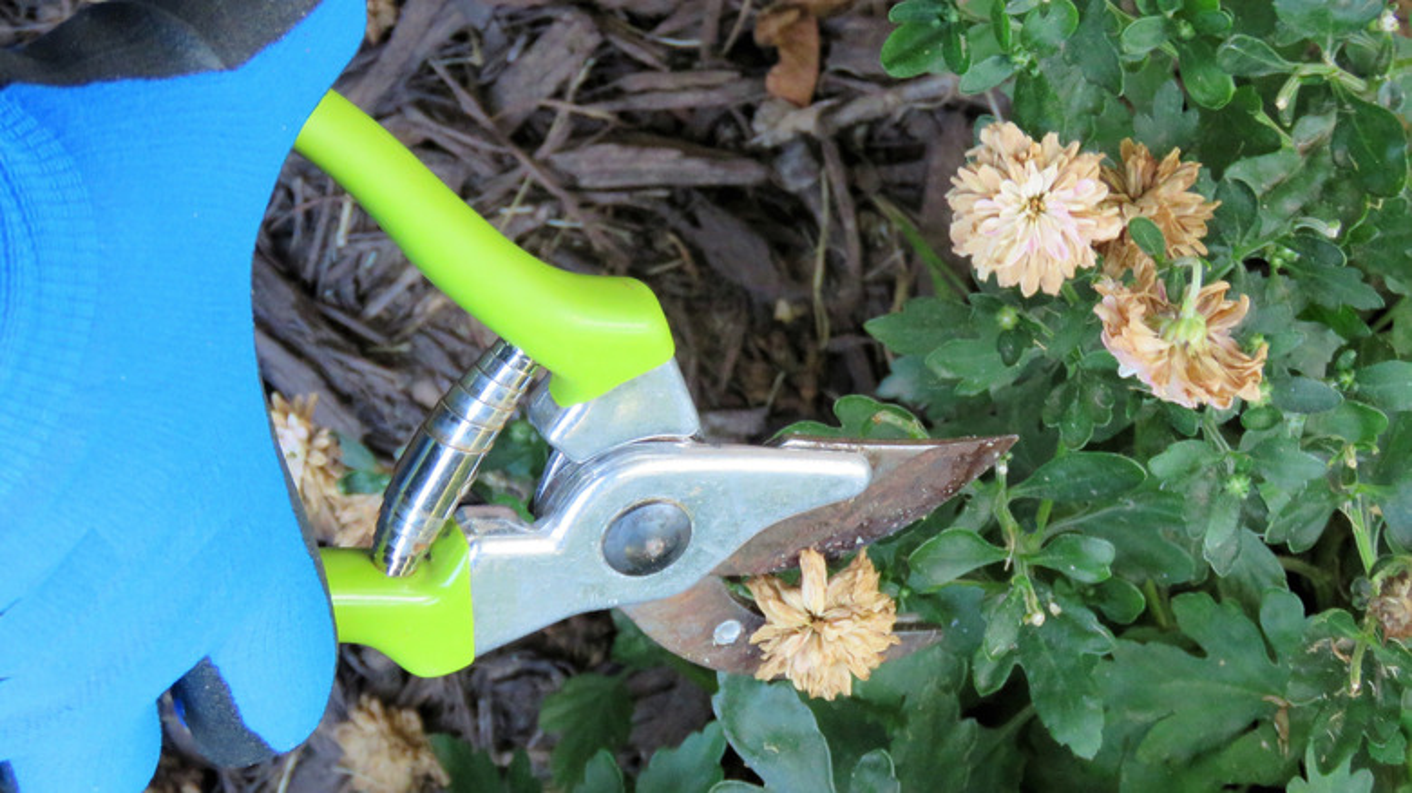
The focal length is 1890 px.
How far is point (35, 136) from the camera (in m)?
0.262
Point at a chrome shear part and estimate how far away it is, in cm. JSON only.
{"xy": [641, 527], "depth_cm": 30.8}
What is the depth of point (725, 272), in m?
0.467
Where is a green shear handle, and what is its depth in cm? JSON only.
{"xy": [491, 263], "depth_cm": 29.0}
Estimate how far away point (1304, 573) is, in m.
0.413
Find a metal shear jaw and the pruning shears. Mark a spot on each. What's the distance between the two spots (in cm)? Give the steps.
Metal shear jaw: pixel (688, 520), depth ≈ 31.1 cm
Pruning shears: pixel (596, 468), depth ≈ 30.6 cm
Offset across the image ≈ 1.7 cm
Depth offset = 31.1 − 30.6 = 0.5 cm
Total distance = √(offset across the image² + depth offset²) = √(1.7² + 0.5²) = 1.8 cm
